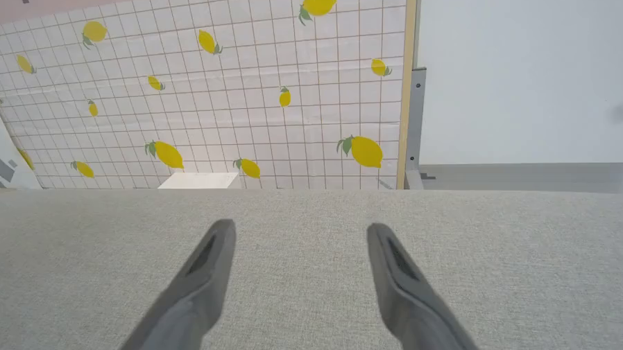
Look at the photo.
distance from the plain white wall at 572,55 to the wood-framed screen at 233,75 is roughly 84.8 centimetres
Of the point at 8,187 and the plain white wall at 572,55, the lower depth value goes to the plain white wall at 572,55.
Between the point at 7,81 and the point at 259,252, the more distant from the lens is the point at 7,81.
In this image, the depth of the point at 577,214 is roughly 35.5 centimetres.
